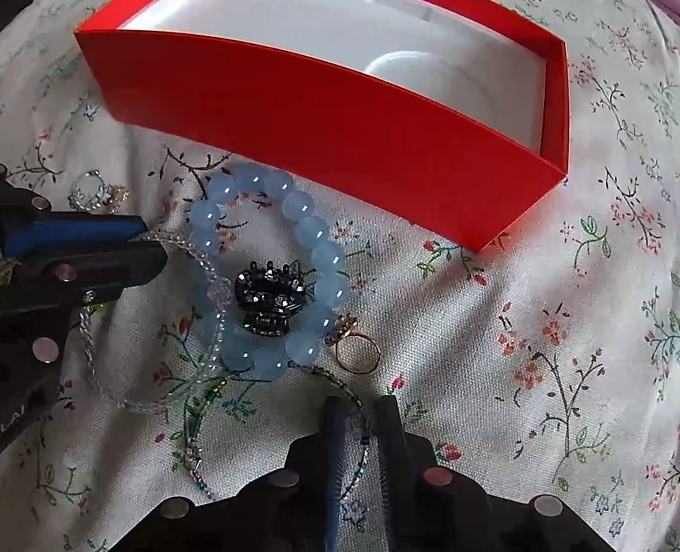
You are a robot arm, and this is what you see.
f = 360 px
Measured in 3D, the distance from the spot at (352, 140) to the gold charm located at (118, 197) is ten centimetres.
Judging by eye, the spot at (364, 218) is thirteen centimetres from the camera.
Straight-line distance, the spot at (364, 218) to the open red box located at (315, 103): five centimetres.
The open red box located at (315, 103) sits ten centimetres from the camera.
Measured from the camera, the gold charm located at (118, 197) is thirteen centimetres away.
Straight-line distance, the spot at (592, 487) to the spot at (539, 240): eleven centimetres.
